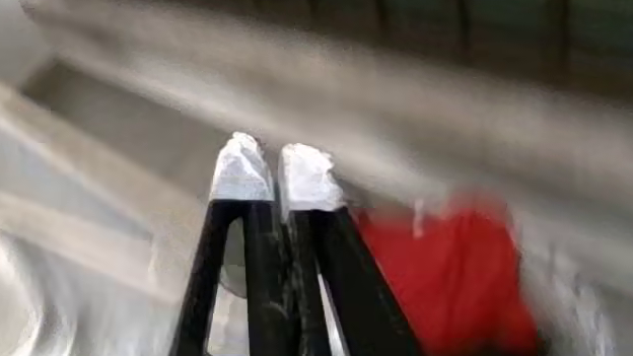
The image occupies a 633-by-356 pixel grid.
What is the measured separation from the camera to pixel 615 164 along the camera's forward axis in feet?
2.523

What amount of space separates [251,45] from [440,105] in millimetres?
349

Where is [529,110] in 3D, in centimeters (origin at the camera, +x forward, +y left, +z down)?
(86.7, -26.0, -8.5)

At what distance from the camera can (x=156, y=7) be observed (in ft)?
4.090

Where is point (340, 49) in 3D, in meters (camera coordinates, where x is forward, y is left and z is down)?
(1.050, -0.034, -0.202)

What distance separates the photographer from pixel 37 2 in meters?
1.458

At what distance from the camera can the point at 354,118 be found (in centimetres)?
100.1

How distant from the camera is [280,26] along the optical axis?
1.108 meters

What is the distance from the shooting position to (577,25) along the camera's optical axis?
0.803m

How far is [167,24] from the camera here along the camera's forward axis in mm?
1195

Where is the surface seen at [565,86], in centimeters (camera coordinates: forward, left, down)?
(83.5, -29.2, -10.9)

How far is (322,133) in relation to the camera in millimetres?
1087

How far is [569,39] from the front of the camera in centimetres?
81.4

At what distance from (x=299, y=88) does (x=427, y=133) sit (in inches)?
8.81
